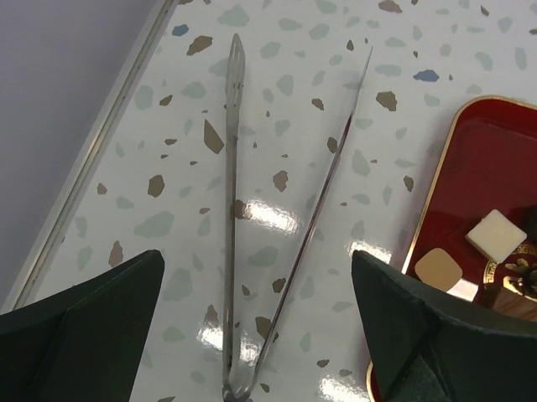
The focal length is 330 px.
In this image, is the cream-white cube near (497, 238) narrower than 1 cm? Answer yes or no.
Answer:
no
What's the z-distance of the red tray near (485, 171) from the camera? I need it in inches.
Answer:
9.6 in
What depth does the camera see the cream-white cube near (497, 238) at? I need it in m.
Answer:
0.218 m
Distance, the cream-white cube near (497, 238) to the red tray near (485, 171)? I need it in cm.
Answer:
5.6 cm
